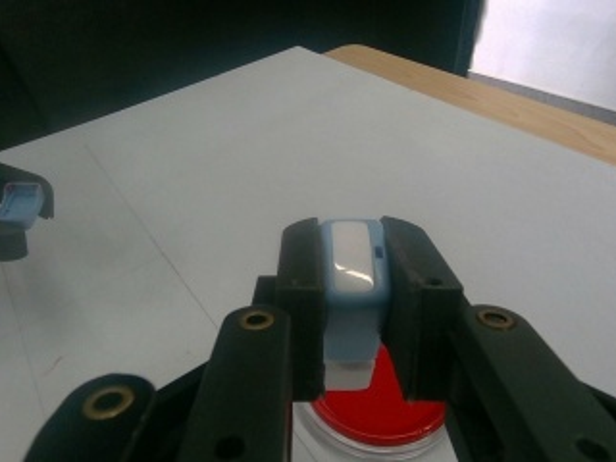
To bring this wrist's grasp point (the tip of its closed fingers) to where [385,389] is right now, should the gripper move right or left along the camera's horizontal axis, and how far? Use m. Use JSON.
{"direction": "right", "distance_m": 0.025}

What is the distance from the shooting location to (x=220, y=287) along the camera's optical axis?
0.259 meters

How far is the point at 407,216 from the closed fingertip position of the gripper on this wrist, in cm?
18.8

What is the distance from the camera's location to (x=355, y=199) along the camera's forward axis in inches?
12.22

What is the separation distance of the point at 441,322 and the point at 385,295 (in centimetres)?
1.4

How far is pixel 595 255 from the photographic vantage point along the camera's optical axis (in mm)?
248

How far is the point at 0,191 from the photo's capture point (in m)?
0.225

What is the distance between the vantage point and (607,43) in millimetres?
1314

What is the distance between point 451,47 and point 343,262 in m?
1.412

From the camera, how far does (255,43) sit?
124.7 centimetres

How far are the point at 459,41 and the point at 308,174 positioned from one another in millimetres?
1202

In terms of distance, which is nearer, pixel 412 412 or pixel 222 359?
pixel 222 359

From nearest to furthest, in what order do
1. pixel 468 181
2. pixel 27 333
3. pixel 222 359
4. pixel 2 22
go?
pixel 222 359 → pixel 27 333 → pixel 468 181 → pixel 2 22

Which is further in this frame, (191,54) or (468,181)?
(191,54)

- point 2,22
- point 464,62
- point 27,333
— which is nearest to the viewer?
point 27,333

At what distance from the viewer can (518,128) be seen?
0.396 m

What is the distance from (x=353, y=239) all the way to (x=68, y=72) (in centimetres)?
119.1

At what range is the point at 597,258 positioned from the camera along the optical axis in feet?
0.808

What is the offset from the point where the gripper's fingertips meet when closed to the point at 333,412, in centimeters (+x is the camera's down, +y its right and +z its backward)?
(7.3, 0.1, -7.0)

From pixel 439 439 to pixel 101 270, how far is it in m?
0.228

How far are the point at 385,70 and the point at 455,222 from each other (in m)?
0.308

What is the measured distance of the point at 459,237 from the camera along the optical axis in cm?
27.0

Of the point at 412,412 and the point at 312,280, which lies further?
the point at 412,412

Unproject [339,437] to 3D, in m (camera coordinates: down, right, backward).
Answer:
(0.087, 0.014, -0.176)

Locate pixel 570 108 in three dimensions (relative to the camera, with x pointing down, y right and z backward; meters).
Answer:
(-0.441, 0.949, -1.487)

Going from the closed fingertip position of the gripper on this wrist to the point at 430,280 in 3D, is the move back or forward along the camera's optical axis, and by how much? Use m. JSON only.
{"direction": "back", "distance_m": 0.038}

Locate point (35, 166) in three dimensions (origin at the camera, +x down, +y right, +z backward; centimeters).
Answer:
(-6.0, -25.1, -38.7)
